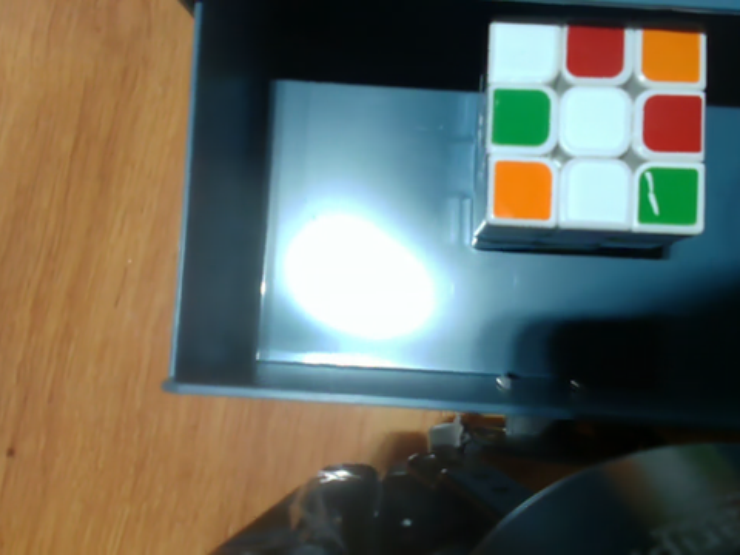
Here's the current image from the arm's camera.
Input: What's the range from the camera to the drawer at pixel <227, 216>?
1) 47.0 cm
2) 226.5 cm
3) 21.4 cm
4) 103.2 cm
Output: 3
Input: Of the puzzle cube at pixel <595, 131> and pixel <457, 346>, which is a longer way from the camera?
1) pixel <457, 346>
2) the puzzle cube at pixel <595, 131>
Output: 1
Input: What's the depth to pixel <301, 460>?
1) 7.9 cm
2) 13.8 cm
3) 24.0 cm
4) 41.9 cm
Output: 3
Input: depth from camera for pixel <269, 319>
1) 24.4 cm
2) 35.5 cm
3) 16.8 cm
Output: 1
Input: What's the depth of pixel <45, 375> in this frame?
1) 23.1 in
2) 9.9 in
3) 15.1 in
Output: 2
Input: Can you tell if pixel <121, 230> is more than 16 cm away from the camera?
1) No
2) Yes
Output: 2
